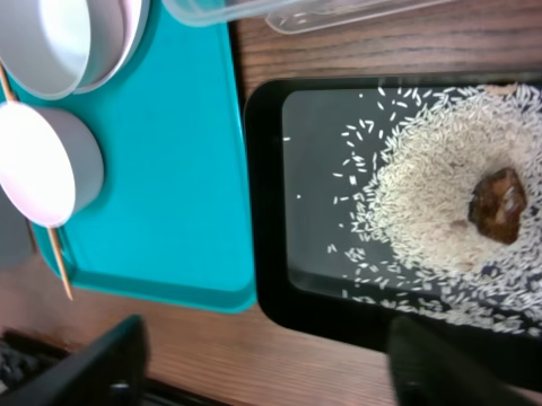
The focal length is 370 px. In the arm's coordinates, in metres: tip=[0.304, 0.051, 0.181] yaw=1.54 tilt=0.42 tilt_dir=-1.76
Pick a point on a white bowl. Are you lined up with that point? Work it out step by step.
White bowl: at (68, 40)
Going straight down, the gripper lands at: (376, 165)
Offset right in the image: about -0.279 m
Offset up in the image: about 0.085 m
Image right, in the arm's axes = (cos(yaw), sin(yaw)) = (cos(1.54), sin(1.54)) = (0.031, 1.000)
Image up, in the arm's axes = (-sin(yaw), cos(yaw)) = (-1.000, 0.031)
Move = offset right * image right + offset up * image up = -0.279 * (0.031, 1.000) + 0.085 * (-1.000, 0.031) = (-0.094, -0.276) m
New position = tip + move = (0.304, 0.051) + (-0.094, -0.276) = (0.210, -0.225) m
Length of the move = sqrt((-0.094)^2 + (-0.276)^2) = 0.292 m
Lined up (within 0.02 m)? 0.292 >= 0.02, so no
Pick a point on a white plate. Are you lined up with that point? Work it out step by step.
White plate: at (140, 23)
Going straight down, the gripper lands at: (376, 165)
Offset right in the image: about -0.186 m
Offset up in the image: about 0.095 m
Image right, in the arm's axes = (cos(yaw), sin(yaw)) = (cos(1.54), sin(1.54)) = (0.031, 1.000)
Image up, in the arm's axes = (-sin(yaw), cos(yaw)) = (-1.000, 0.031)
Move = offset right * image right + offset up * image up = -0.186 * (0.031, 1.000) + 0.095 * (-1.000, 0.031) = (-0.101, -0.183) m
New position = tip + move = (0.304, 0.051) + (-0.101, -0.183) = (0.203, -0.132) m
Length of the move = sqrt((-0.101)^2 + (-0.183)^2) = 0.209 m
Lined up (within 0.02 m)? 0.209 >= 0.02, so no
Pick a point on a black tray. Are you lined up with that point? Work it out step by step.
Black tray: at (270, 203)
Going straight down, the gripper lands at: (376, 165)
Offset right in the image: about -0.075 m
Offset up in the image: about -0.036 m
Image right, in the arm's axes = (cos(yaw), sin(yaw)) = (cos(1.54), sin(1.54)) = (0.031, 1.000)
Image up, in the arm's axes = (-sin(yaw), cos(yaw)) = (-1.000, 0.031)
Move = offset right * image right + offset up * image up = -0.075 * (0.031, 1.000) + (-0.036) * (-1.000, 0.031) = (0.034, -0.076) m
New position = tip + move = (0.304, 0.051) + (0.034, -0.076) = (0.338, -0.025) m
Length of the move = sqrt(0.034^2 + (-0.076)^2) = 0.083 m
Lined up (within 0.02 m)? 0.083 >= 0.02, so no
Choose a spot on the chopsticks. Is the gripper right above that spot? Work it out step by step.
Chopsticks: at (59, 262)
Going straight down, the gripper lands at: (376, 165)
Offset right in the image: about -0.340 m
Offset up in the image: about -0.153 m
Image right, in the arm's axes = (cos(yaw), sin(yaw)) = (cos(1.54), sin(1.54)) = (0.031, 1.000)
Image up, in the arm's axes = (-sin(yaw), cos(yaw)) = (-1.000, 0.031)
Move = offset right * image right + offset up * image up = -0.340 * (0.031, 1.000) + (-0.153) * (-1.000, 0.031) = (0.142, -0.345) m
New position = tip + move = (0.304, 0.051) + (0.142, -0.345) = (0.446, -0.294) m
Length of the move = sqrt(0.142^2 + (-0.345)^2) = 0.373 m
Lined up (within 0.02 m)? 0.373 >= 0.02, so no
